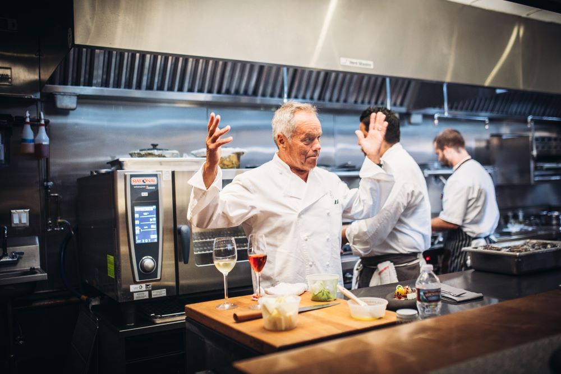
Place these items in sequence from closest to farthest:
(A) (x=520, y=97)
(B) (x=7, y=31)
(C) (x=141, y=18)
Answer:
1. (C) (x=141, y=18)
2. (B) (x=7, y=31)
3. (A) (x=520, y=97)

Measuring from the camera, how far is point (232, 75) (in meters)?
4.14

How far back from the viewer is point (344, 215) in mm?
2846

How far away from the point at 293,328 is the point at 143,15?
6.02 ft

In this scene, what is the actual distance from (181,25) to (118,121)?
147cm

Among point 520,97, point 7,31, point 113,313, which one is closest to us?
point 113,313

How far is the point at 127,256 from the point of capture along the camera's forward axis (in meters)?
2.65

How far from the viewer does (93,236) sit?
3.12m

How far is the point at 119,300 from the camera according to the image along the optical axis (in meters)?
2.62

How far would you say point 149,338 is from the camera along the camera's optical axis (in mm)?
2645

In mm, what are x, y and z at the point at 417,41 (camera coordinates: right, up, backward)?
(967, 1032, -3332)

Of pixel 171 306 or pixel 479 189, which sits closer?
pixel 171 306

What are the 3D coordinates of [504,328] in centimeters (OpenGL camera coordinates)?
(62, -39, -129)

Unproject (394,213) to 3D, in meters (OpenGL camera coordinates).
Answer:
(0.70, -0.16, -2.88)

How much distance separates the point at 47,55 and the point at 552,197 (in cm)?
665

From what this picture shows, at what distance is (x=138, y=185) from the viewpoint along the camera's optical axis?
2711 mm

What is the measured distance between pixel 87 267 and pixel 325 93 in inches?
109

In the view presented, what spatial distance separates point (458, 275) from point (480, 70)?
6.11 feet

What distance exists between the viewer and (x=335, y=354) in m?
1.13

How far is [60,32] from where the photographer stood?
2750mm

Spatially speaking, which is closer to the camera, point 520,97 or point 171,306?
point 171,306

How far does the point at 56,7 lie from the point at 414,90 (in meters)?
3.77

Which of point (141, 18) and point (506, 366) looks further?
point (141, 18)
